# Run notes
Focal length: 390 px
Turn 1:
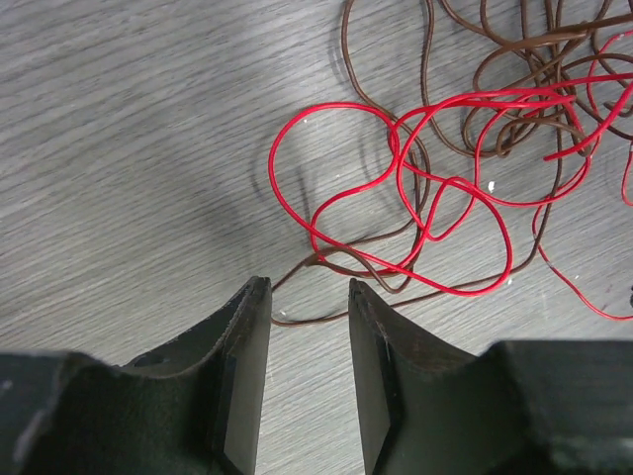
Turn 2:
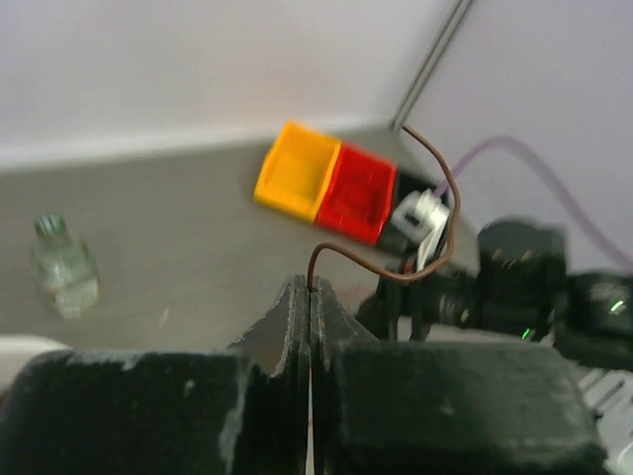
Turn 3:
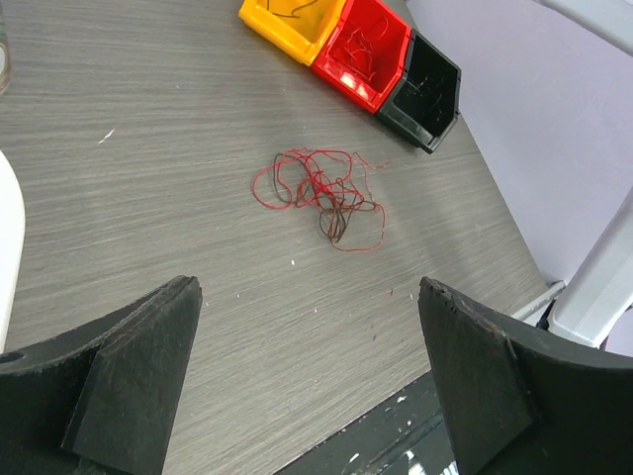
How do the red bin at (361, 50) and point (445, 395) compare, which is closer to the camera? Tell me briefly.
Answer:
Point (445, 395), it seems.
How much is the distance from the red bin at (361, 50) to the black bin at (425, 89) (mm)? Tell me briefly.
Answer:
Looks like 144 mm.
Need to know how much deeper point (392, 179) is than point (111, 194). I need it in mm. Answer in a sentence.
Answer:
I'd say 229 mm.
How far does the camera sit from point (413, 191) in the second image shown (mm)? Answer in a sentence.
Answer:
The depth is 813 mm.
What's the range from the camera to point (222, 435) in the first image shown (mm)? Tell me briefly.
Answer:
Around 71 mm.
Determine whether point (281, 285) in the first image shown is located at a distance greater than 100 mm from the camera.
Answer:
yes
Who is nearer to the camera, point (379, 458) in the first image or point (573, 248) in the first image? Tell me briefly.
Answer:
Going with point (379, 458) in the first image.
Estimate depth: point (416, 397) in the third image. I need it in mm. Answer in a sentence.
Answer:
The depth is 483 mm.
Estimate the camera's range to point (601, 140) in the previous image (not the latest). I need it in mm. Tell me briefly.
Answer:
Estimated at 668 mm.
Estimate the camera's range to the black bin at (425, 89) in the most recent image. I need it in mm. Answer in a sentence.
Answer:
The depth is 729 mm.
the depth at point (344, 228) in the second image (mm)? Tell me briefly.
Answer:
712 mm or so.
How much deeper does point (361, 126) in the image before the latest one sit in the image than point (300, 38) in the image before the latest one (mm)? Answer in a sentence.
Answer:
I'd say 290 mm.
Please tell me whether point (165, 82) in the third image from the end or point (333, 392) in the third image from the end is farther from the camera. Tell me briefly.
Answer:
Probably point (333, 392) in the third image from the end.
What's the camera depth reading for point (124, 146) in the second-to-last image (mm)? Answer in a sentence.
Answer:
It's roughly 717 mm from the lens.
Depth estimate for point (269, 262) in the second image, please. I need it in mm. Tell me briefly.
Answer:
Close to 662 mm.
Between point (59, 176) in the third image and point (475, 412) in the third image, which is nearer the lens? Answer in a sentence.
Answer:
Point (475, 412) in the third image is closer.
